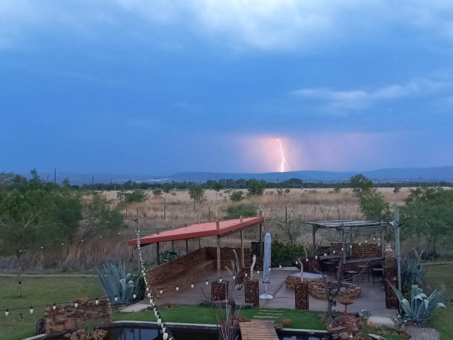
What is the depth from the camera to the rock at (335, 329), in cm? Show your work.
Edges: (327, 332), (346, 327)
Actual span across the line of sight ≈ 39.3 cm
Span in the image = √((346 - 327)² + (332 - 327)²) = 20 px
Focal length ≈ 440 px
Depth = focal length · actual span / span in the image = 440 · 39.3 / 20 = 864.6 cm
